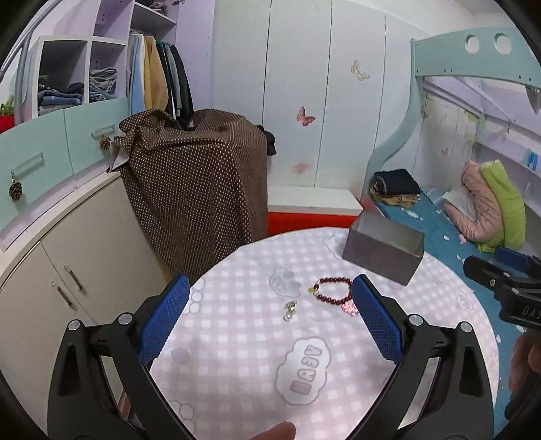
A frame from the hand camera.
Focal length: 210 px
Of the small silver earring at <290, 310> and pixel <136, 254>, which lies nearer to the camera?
The small silver earring at <290, 310>
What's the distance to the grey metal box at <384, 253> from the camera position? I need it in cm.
Roughly 31.2 cm
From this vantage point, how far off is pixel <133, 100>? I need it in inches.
Roughly 25.7 in
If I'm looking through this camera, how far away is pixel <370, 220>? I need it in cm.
Roughly 37.7 cm
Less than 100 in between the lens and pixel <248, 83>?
Yes
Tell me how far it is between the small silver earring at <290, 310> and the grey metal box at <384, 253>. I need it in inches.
Roughly 7.2 in
